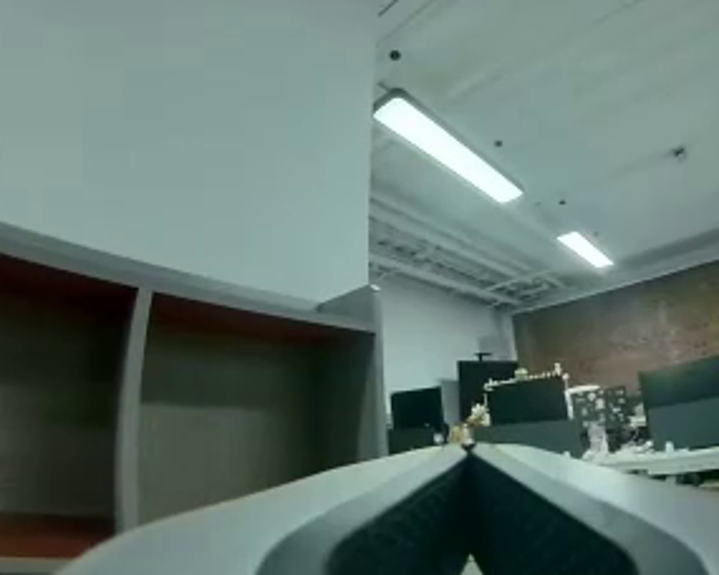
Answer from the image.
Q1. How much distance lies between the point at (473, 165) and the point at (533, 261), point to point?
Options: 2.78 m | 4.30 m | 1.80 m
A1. 2.78 m

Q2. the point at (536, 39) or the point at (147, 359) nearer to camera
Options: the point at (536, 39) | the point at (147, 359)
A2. the point at (147, 359)

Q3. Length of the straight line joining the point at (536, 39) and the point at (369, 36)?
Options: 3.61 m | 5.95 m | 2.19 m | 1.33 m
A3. 1.33 m

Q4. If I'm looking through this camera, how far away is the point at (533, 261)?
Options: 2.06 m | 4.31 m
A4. 4.31 m

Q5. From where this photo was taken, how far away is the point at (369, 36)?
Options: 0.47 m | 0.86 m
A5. 0.86 m

